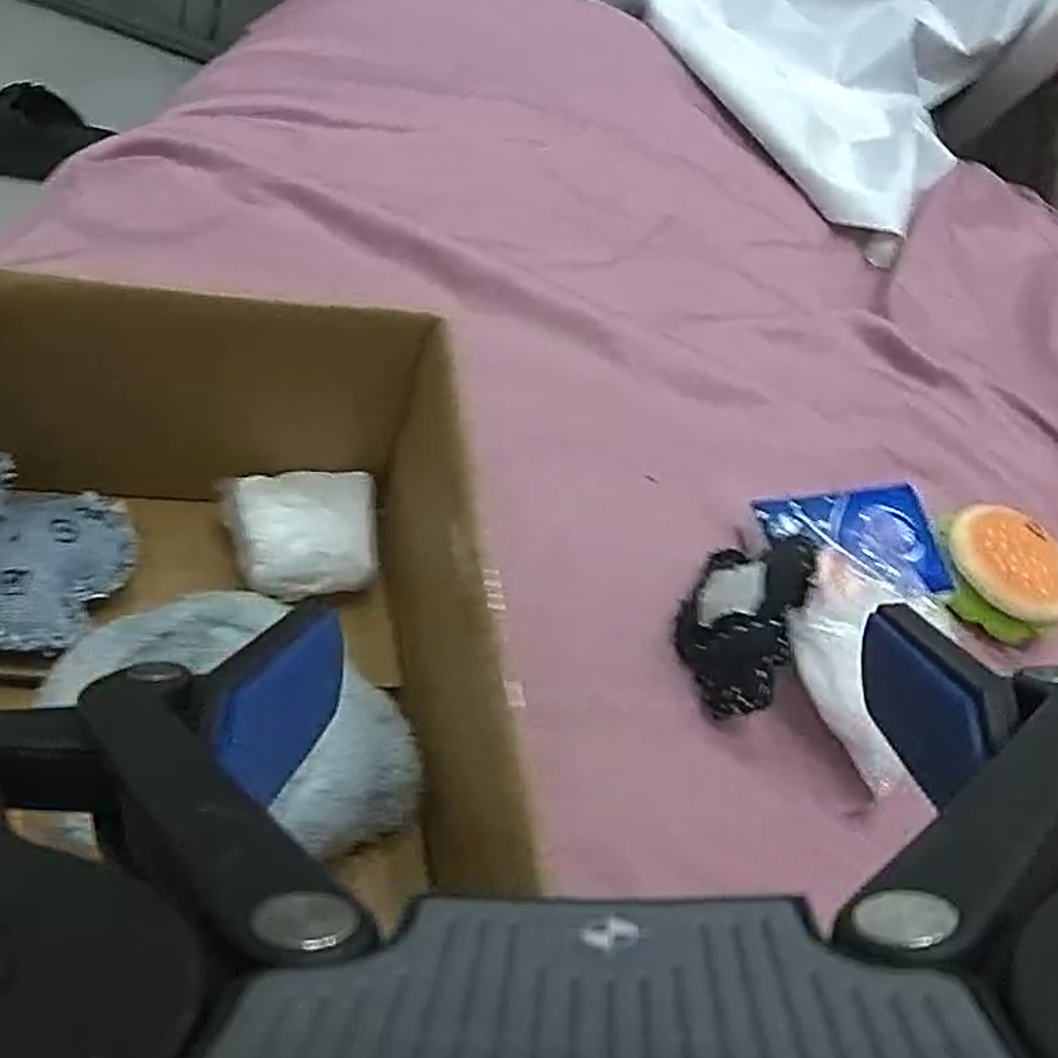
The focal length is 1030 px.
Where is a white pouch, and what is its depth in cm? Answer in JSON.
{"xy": [299, 533], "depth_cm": 29.9}
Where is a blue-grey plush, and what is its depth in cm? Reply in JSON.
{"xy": [30, 566], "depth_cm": 26.5}
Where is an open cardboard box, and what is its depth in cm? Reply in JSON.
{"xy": [465, 562], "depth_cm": 25.3}
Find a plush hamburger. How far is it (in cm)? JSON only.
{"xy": [1007, 566], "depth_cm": 39.1}
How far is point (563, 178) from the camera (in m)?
0.55
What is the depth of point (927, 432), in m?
0.49
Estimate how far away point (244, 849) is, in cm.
6.5
